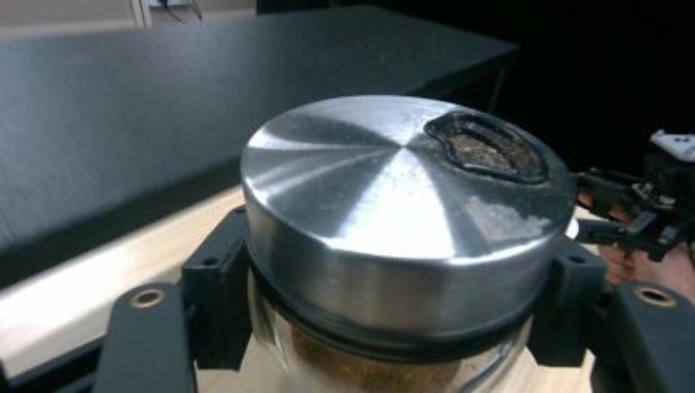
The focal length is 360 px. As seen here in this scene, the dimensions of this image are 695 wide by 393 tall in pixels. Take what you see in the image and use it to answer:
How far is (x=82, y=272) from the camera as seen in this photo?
0.392m

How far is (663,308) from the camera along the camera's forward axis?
60 millimetres

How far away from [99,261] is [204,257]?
1.399 feet

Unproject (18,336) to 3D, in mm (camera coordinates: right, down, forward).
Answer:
(-306, 130, 330)

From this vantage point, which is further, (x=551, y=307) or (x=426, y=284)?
(x=551, y=307)

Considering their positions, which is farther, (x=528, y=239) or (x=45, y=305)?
(x=45, y=305)

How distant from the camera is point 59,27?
120.4 cm

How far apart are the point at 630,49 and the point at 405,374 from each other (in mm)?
982

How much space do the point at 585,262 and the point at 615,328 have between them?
0.044 ft

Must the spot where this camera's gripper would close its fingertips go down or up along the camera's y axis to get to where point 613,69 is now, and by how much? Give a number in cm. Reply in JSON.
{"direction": "up", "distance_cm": 29.4}

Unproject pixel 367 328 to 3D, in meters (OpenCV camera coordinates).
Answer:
(0.003, 0.021, 0.056)

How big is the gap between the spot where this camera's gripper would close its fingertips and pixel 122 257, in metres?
0.411

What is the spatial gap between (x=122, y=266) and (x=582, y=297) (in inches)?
17.98

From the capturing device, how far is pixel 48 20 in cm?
117.7

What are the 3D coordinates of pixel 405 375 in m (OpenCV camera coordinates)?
(0.010, 0.030, 0.060)

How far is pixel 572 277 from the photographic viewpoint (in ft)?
0.229

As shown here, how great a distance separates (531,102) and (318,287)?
1.065 metres

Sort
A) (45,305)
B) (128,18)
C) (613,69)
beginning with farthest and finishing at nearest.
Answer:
(128,18) > (613,69) > (45,305)

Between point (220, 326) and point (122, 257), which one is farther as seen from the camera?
point (122, 257)

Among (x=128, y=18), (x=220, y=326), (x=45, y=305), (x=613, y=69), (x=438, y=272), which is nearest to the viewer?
(x=438, y=272)

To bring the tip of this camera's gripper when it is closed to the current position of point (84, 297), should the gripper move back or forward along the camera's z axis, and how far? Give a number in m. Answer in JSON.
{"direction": "forward", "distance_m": 0.255}

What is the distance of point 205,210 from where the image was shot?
49.6cm

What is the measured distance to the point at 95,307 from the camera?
360mm

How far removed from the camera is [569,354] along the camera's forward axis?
0.077 metres

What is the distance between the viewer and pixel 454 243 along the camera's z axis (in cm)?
5.2

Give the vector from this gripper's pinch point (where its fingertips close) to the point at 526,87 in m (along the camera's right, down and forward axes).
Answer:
(0.474, -0.302, 0.841)

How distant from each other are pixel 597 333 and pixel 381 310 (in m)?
0.047
